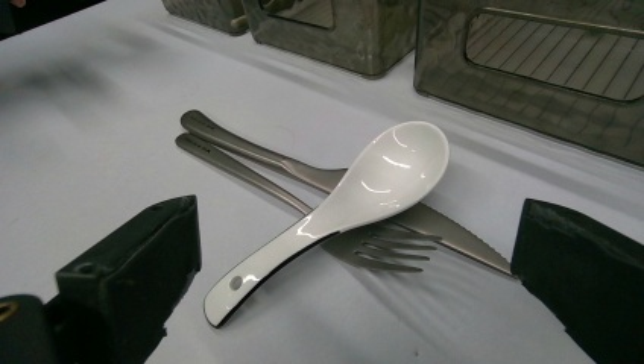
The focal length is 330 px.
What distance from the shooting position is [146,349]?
0.212 ft

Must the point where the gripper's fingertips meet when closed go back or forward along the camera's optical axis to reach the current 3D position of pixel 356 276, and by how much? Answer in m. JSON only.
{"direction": "forward", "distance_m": 0.032}

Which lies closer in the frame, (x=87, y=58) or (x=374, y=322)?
(x=374, y=322)

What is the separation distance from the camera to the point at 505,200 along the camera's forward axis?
0.158m

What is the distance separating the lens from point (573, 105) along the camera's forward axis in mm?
162

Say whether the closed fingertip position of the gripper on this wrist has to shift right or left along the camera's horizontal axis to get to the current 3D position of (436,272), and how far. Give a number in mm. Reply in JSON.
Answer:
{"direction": "right", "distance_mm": 40}

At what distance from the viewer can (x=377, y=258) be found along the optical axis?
5.84 inches

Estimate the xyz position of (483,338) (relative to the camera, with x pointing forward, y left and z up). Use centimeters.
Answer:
(12.0, -5.9, -5.8)

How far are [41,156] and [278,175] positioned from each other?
196 mm

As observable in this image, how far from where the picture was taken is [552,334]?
0.118m

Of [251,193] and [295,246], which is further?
[251,193]

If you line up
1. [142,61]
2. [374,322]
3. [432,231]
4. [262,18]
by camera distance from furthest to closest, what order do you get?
[142,61] → [262,18] → [432,231] → [374,322]

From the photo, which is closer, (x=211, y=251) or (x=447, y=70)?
(x=211, y=251)

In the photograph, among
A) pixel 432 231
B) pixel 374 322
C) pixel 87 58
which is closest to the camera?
pixel 374 322

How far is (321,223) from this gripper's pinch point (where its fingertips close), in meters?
0.040

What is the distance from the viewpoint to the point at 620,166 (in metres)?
0.162

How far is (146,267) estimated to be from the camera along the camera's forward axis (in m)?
0.063

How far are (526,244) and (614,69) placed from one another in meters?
0.208

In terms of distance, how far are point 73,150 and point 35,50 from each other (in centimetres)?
25.8

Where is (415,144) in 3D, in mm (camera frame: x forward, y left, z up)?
(157, -45, 18)

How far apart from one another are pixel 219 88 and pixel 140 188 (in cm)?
10.7

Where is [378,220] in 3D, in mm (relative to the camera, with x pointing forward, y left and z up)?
(145, -25, -17)

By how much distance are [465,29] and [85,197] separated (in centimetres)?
24.7

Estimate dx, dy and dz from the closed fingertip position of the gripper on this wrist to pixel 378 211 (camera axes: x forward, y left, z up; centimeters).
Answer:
(3.4, -1.7, -0.7)

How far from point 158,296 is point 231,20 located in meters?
0.319

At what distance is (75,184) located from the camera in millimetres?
220

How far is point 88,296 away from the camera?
2.12 inches
